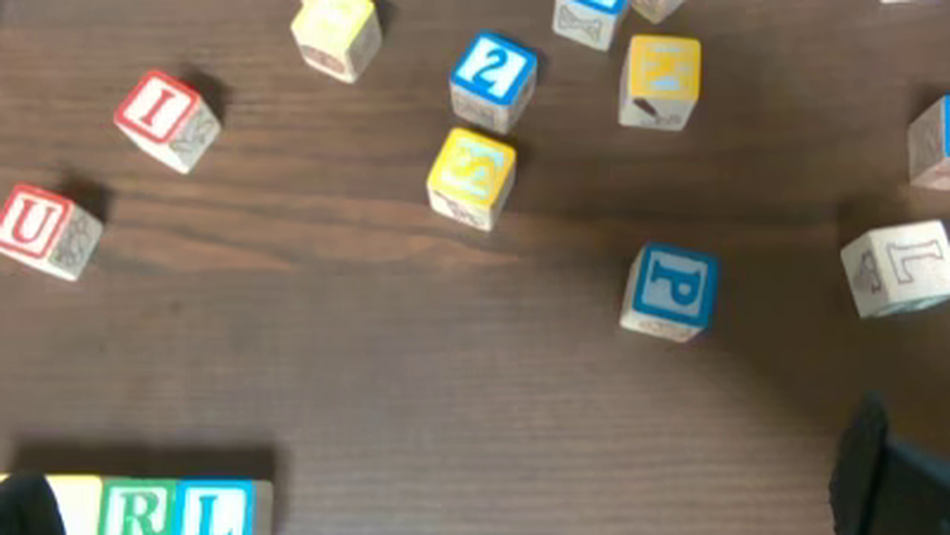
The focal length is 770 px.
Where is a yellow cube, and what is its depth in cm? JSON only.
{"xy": [661, 72], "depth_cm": 33.6}
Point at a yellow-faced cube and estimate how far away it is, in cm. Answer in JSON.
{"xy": [471, 179], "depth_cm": 32.7}
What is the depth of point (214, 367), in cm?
34.1
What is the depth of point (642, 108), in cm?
34.3
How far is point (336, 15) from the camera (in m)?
0.36
